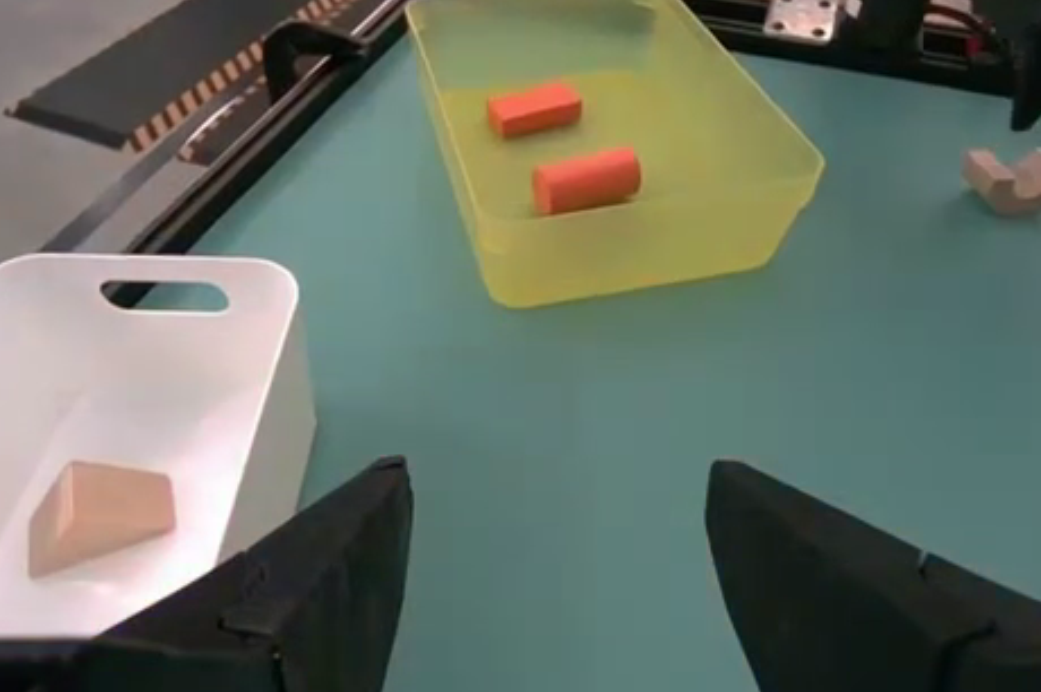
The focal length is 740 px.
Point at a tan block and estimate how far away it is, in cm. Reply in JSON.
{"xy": [98, 512], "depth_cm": 30.4}
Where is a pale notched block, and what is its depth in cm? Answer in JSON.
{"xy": [1017, 175], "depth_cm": 44.6}
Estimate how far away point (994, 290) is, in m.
0.403
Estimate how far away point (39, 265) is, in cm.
31.3
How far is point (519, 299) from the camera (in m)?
0.396
